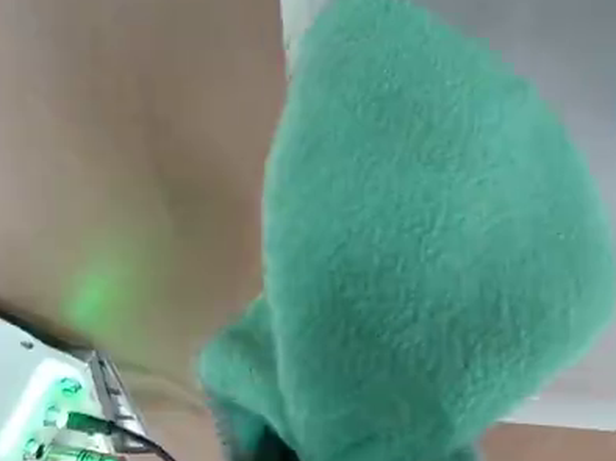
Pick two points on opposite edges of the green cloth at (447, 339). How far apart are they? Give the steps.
Actual size ≈ 6.8 cm
Edge pixels: (264, 281), (553, 373)
Size in pixels = √((553 − 264)² + (373 − 281)²) = 303 px
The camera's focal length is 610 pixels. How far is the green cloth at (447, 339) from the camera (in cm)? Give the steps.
Depth = focal length × actual size ÷ size in pixels = 610 × 6.8 ÷ 303 = 13.7 cm
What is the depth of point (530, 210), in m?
0.139
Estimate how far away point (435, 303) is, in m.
0.133
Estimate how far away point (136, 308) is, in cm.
44.3
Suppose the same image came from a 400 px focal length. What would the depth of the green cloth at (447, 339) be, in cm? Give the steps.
Depth = focal length × actual size ÷ size in pixels = 400 × 6.8 ÷ 303 = 9.0 cm
